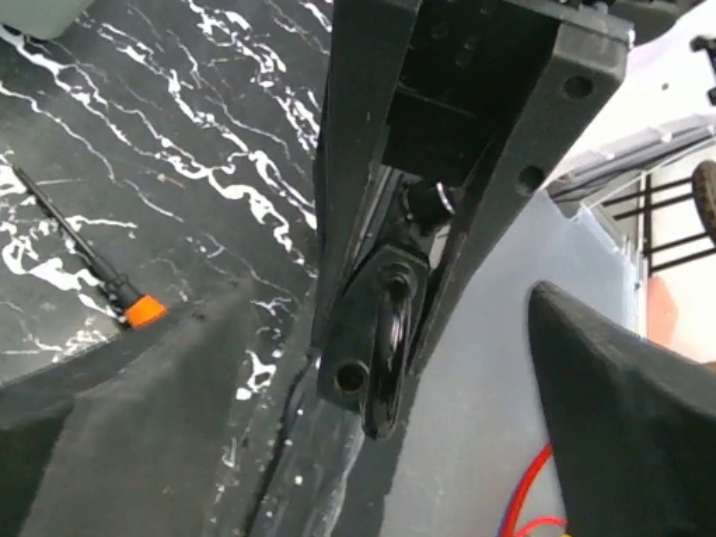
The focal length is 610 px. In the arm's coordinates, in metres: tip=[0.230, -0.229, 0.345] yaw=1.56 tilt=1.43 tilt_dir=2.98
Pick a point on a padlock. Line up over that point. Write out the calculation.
Padlock: at (390, 320)
Going straight down, the gripper lands at: (6, 432)
Gap right in the image ~ 0.025 m
Gap up in the image ~ 0.003 m
Image right, in the arm's axes = (cos(yaw), sin(yaw)) = (cos(1.56), sin(1.56)) = (0.011, 1.000)
Image up, in the arm's axes = (-sin(yaw), cos(yaw)) = (-1.000, 0.011)
Move = gap right * image right + gap up * image up = 0.025 * (0.011, 1.000) + 0.003 * (-1.000, 0.011) = (-0.003, 0.025) m
Goal = tip + move = (0.230, -0.229) + (-0.003, 0.025) = (0.227, -0.204) m
Length of the move = sqrt((-0.003)**2 + 0.025**2) = 0.025 m
Lined up already (within 0.02 m)? 0.025 >= 0.02, so no
